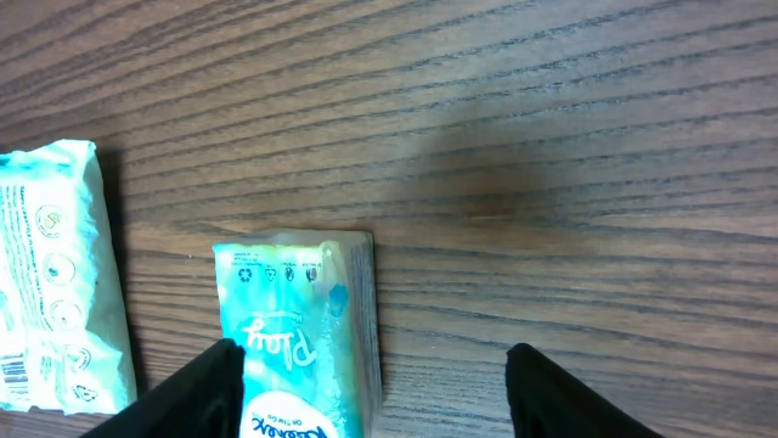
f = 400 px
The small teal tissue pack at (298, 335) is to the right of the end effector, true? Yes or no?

No.

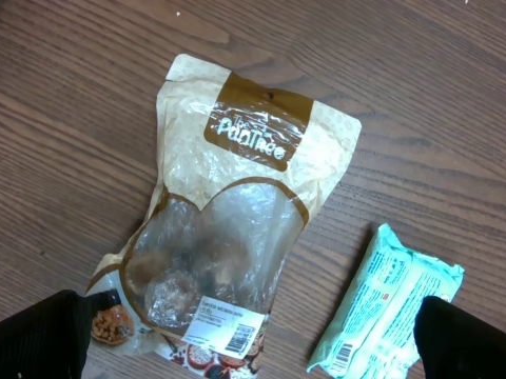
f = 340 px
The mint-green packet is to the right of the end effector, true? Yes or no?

Yes.

